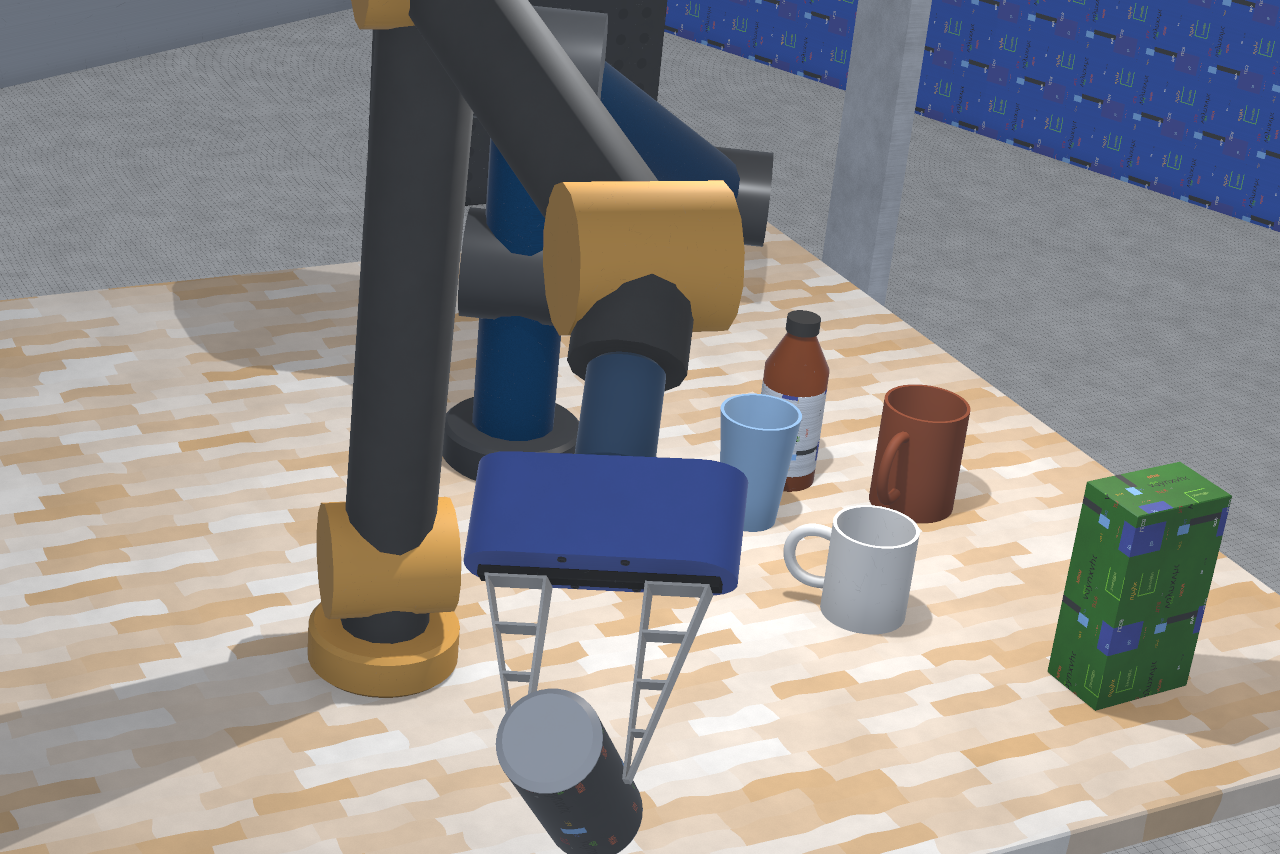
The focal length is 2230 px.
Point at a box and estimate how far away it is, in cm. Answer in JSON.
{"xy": [1138, 584], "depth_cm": 169.3}
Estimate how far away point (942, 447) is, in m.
1.951
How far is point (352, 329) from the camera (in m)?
2.235
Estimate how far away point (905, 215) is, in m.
5.119
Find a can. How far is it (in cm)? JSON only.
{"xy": [569, 772], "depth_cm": 107.3}
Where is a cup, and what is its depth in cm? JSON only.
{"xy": [759, 450], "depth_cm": 189.5}
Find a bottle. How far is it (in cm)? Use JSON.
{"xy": [801, 388], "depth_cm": 196.6}
